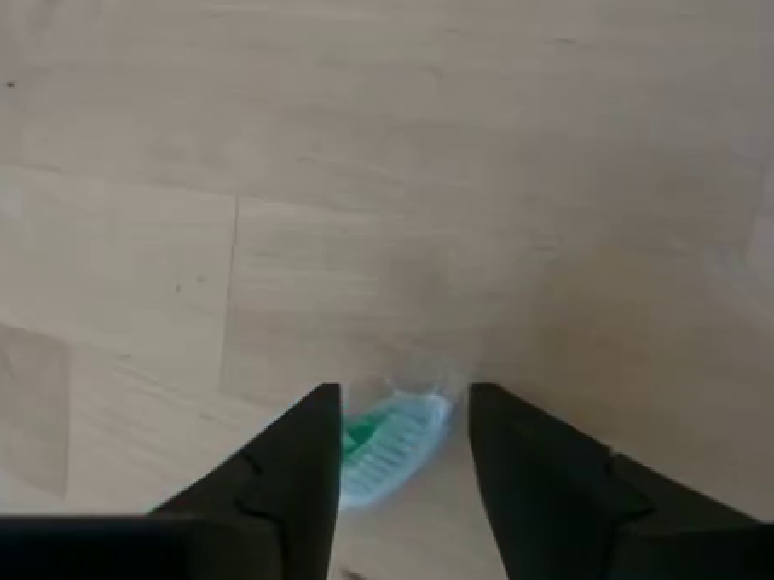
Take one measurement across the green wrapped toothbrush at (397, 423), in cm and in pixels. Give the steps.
True span ~ 1.9 cm
Endpoints: (397, 389), (397, 487)
Span in pixels = 487 - 389 = 98 px
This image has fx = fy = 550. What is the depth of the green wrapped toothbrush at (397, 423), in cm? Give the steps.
Distance = focal length * true span / span in pixels = 550 * 1.9 / 98 = 10.7 cm
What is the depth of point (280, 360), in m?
0.117
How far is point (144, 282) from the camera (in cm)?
12.8
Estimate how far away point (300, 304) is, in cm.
11.4
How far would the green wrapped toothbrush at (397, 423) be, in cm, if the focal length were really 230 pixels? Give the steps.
Distance = focal length * true span / span in pixels = 230 * 1.9 / 98 = 4.5 cm
